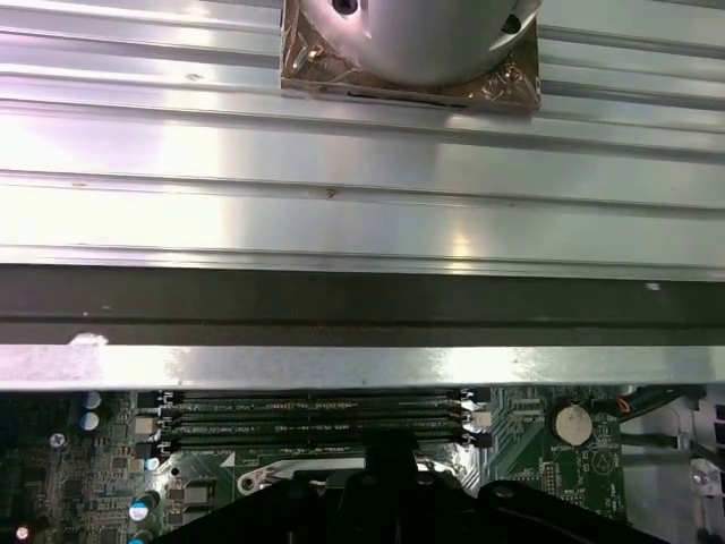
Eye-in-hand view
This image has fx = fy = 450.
point (559, 45) depth:
30 cm.
point (136, 136) observed depth:
24 cm.
Euclidean the coin battery seen at (571, 425)–point (559, 45):
24 cm.
the coin battery seen at (571, 425) distance from viewpoint:
23 cm.
lens-to-point (616, 392) distance:
23 cm.
depth reading for point (94, 86):
24 cm.
